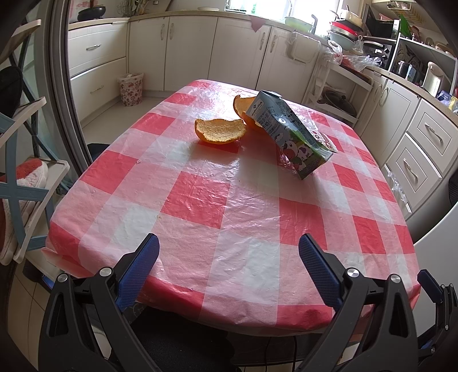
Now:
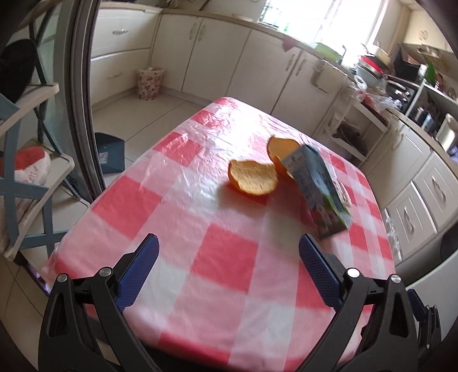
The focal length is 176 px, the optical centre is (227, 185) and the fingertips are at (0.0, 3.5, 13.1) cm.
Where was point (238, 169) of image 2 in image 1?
[206, 128]
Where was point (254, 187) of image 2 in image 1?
[222, 138]
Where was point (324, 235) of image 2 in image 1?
[304, 173]
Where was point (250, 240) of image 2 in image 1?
[221, 182]
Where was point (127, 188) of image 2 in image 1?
[109, 158]
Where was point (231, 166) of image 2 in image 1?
[198, 124]
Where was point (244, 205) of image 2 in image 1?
[215, 155]
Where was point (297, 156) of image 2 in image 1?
[257, 103]
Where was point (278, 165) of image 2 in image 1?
[246, 119]
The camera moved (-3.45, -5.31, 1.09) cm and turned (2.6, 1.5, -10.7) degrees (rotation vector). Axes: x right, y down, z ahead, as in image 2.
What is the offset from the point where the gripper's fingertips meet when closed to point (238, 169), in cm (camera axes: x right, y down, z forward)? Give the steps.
In image 1: (206, 128)
Lens distortion: too large to triangulate
Depth ≈ 21.3 cm
Right of the camera = (x - centre x) × depth / focal length = (238 - 227) × 21.3 / 176 = 1.3 cm
Down from the camera = (y - centre y) × depth / focal length = (169 - 185) × 21.3 / 176 = -1.9 cm
Offset = (right, down, depth) - fingertips = (1.3, -1.9, 21.3) - (0.0, 3.5, 13.1) = (1.3, -5.4, 8.2) cm
If I closed now, would that point be between the fingertips? no
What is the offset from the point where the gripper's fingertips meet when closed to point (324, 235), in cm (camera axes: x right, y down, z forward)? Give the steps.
In image 1: (304, 173)
Lens distortion: too large to triangulate
Depth ≈ 19.7 cm
Right of the camera ≈ 12.6 cm
Down from the camera ≈ 6.4 cm
Offset = (right, down, depth) - fingertips = (12.6, 6.4, 19.7) - (0.0, 3.5, 13.1) = (12.6, 2.9, 6.6) cm
If I closed now, would that point be between the fingertips? no
